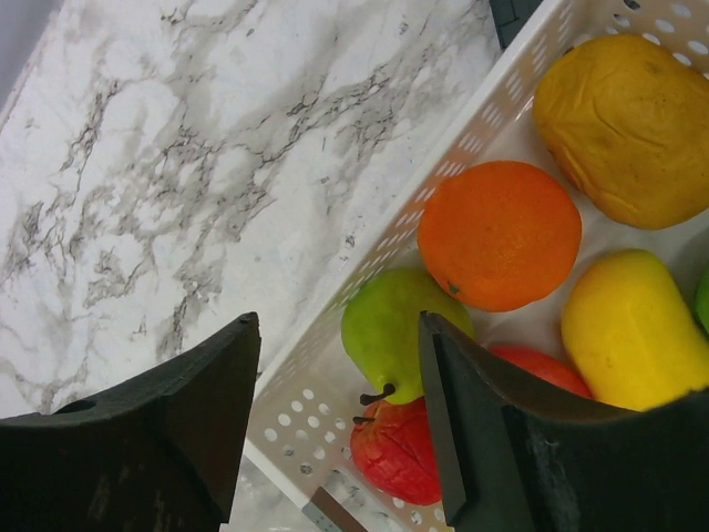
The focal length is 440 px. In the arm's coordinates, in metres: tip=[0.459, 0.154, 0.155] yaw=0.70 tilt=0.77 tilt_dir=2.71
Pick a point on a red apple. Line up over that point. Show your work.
Red apple: at (390, 440)
Spot straight below the gripper: (414, 273)
Offset right in the image ≈ -0.010 m
Offset up in the image ≈ -0.092 m
Image right, in the arm's axes = (cos(yaw), sin(yaw)) = (cos(0.70), sin(0.70)) = (0.765, 0.644)
Image up, in the arm's axes = (-sin(yaw), cos(yaw)) = (-0.644, 0.765)
Move = offset right × image right + offset up × image up = -0.010 × (0.765, 0.644) + (-0.092) × (-0.644, 0.765) = (0.052, -0.077) m
Goal = tip + move = (0.459, 0.154) + (0.052, -0.077) = (0.511, 0.077) m
Distance to move = √(0.052² + (-0.077)²) = 0.093 m
Lined up before moving (within 0.02 m)? 0.093 ≥ 0.02, so no
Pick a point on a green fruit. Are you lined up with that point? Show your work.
Green fruit: at (380, 320)
Spot straight below the gripper: (414, 273)
Offset right in the image ≈ -0.010 m
Offset up in the image ≈ -0.019 m
Image right, in the arm's axes = (cos(yaw), sin(yaw)) = (cos(0.70), sin(0.70)) = (0.765, 0.644)
Image up, in the arm's axes = (-sin(yaw), cos(yaw)) = (-0.644, 0.765)
Move = offset right × image right + offset up × image up = -0.010 × (0.765, 0.644) + (-0.019) × (-0.644, 0.765) = (0.005, -0.021) m
Goal = tip + move = (0.459, 0.154) + (0.005, -0.021) = (0.464, 0.133) m
Distance to move = √(0.005² + (-0.021)²) = 0.022 m
Lined up (within 0.02 m)? 0.022 ≥ 0.02, so no
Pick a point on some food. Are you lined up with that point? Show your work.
Food: at (622, 111)
Spot straight below the gripper: (414, 273)
Offset right in the image ≈ 0.089 m
Offset up in the image ≈ 0.074 m
Image right, in the arm's axes = (cos(yaw), sin(yaw)) = (cos(0.70), sin(0.70)) = (0.765, 0.644)
Image up, in the arm's axes = (-sin(yaw), cos(yaw)) = (-0.644, 0.765)
Move = offset right × image right + offset up × image up = 0.089 × (0.765, 0.644) + 0.074 × (-0.644, 0.765) = (0.020, 0.114) m
Goal = tip + move = (0.459, 0.154) + (0.020, 0.114) = (0.479, 0.268) m
Distance to move = √(0.020² + 0.114²) = 0.116 m
Lined up (within 0.02 m)? 0.116 ≥ 0.02, so no
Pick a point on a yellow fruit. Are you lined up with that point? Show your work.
Yellow fruit: at (638, 349)
Spot straight below the gripper: (414, 273)
Offset right in the image ≈ 0.105 m
Offset up in the image ≈ -0.026 m
Image right, in the arm's axes = (cos(yaw), sin(yaw)) = (cos(0.70), sin(0.70)) = (0.765, 0.644)
Image up, in the arm's axes = (-sin(yaw), cos(yaw)) = (-0.644, 0.765)
Move = offset right × image right + offset up × image up = 0.105 × (0.765, 0.644) + (-0.026) × (-0.644, 0.765) = (0.097, 0.048) m
Goal = tip + move = (0.459, 0.154) + (0.097, 0.048) = (0.556, 0.202) m
Distance to move = √(0.097² + 0.048²) = 0.108 m
Lined up (within 0.02 m)? 0.108 ≥ 0.02, so no
